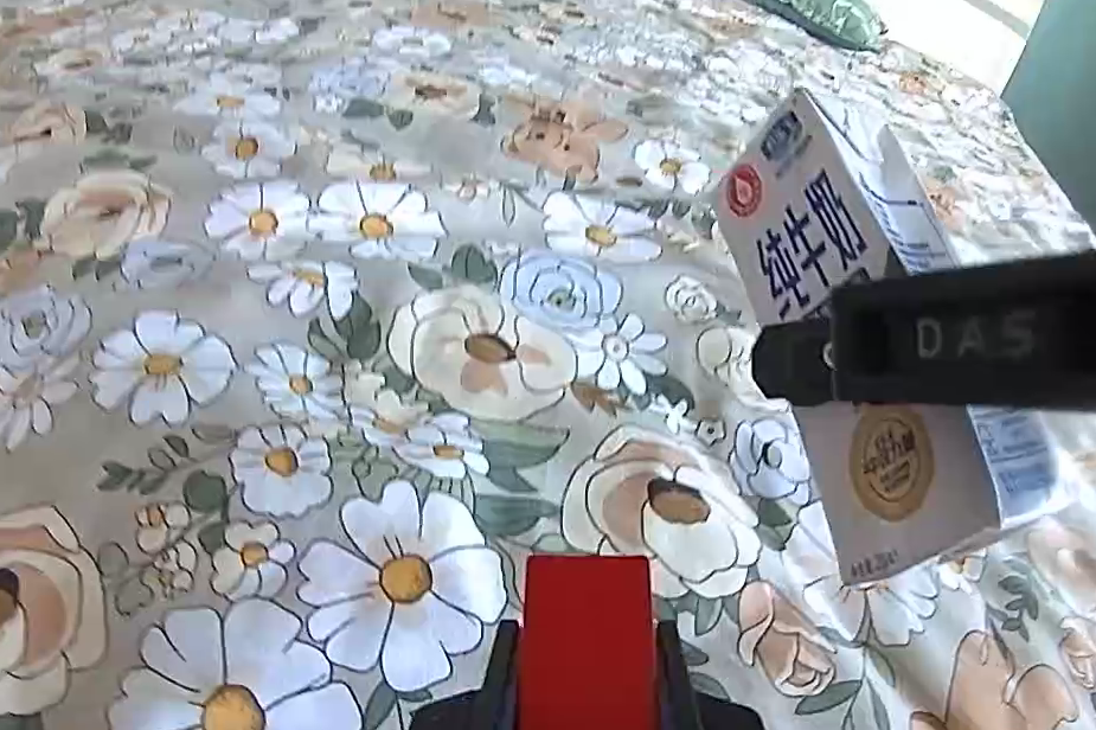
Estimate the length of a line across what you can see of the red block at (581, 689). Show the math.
Real size ≈ 2.0 cm
Edge pixels: (518, 689), (657, 689)
Apparent size = 657 - 518 = 139 px
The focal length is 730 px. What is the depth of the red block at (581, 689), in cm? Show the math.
Depth = focal length × real size / apparent size = 730 × 2.0 / 139 = 10.5 cm
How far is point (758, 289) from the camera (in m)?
0.190
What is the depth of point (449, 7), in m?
0.722
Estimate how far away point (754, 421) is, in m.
0.368
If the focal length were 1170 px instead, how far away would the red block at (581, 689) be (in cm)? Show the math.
Depth = focal length × real size / apparent size = 1170 × 2.0 / 139 = 16.8 cm
